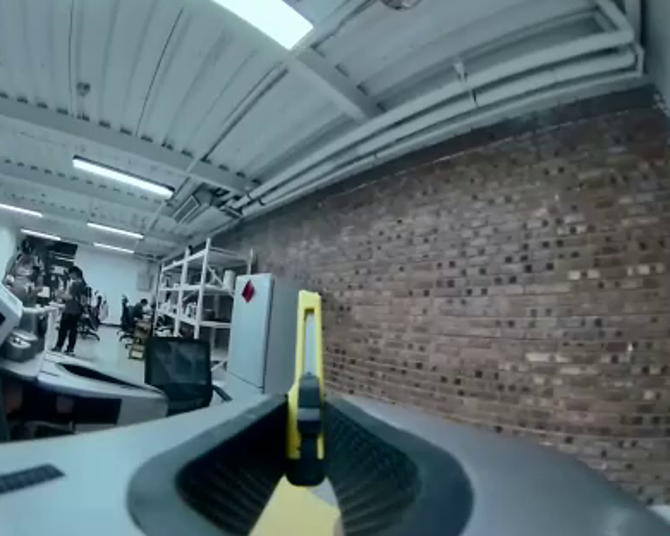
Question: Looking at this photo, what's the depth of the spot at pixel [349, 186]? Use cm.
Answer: About 226.5 centimetres

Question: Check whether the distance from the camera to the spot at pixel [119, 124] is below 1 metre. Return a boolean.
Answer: False

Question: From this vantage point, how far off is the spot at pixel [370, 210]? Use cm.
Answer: About 206.3 centimetres

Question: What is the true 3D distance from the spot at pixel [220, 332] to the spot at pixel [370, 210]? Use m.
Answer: About 2.656 metres

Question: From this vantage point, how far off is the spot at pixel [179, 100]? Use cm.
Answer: About 169.5 centimetres

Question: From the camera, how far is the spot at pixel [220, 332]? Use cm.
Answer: About 335.7 centimetres

